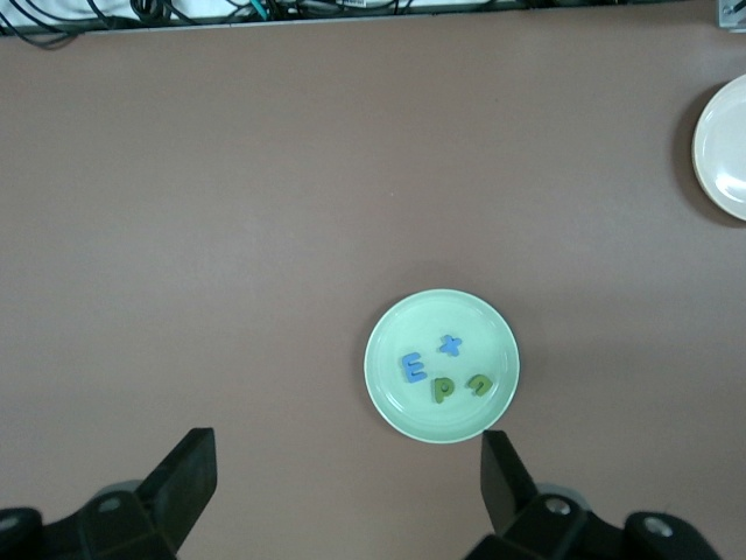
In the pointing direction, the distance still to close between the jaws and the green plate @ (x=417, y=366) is 43 centimetres.
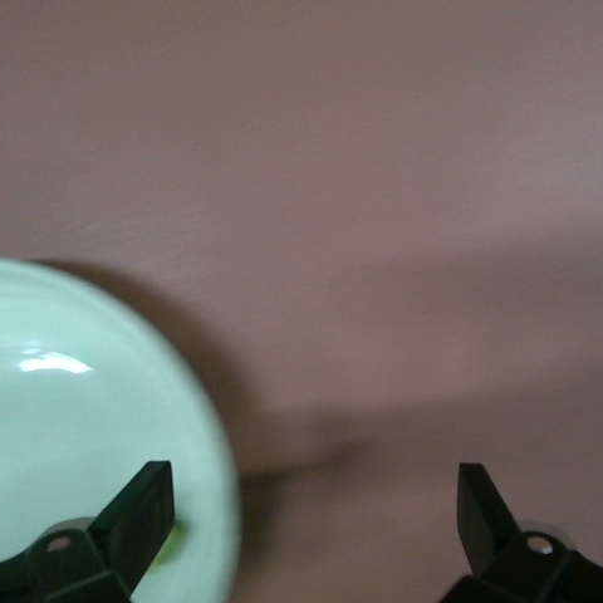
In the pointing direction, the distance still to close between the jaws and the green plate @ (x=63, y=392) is 4 centimetres.
